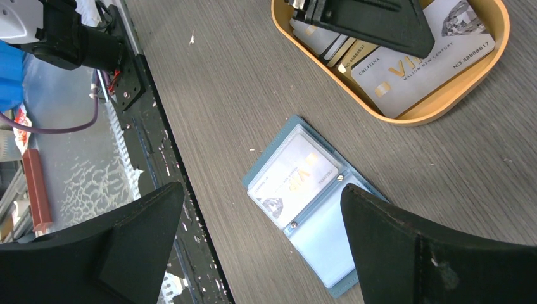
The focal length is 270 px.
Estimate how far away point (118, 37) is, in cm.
47.0
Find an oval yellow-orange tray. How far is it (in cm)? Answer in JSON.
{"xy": [441, 101], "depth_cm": 22.0}
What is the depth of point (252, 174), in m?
0.320
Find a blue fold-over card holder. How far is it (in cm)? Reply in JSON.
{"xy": [301, 173], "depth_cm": 27.2}
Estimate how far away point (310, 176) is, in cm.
26.8
